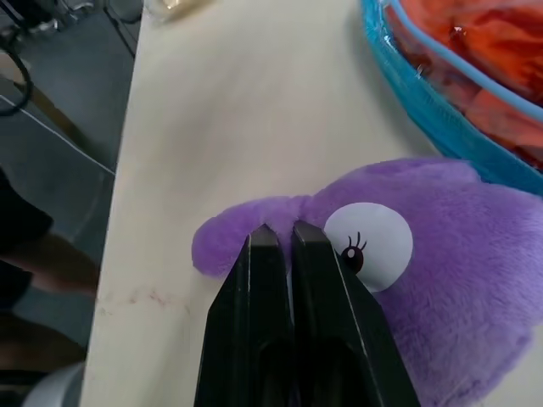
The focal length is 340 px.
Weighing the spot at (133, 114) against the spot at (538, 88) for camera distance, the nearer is the spot at (538, 88).
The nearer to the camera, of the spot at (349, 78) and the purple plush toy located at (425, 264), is the purple plush toy located at (425, 264).
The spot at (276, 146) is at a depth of 175 millimeters.
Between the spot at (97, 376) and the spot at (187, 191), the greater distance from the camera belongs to the spot at (187, 191).
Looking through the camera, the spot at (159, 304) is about 142 millimeters away.
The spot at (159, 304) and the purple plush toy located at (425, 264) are 107 millimeters apart.
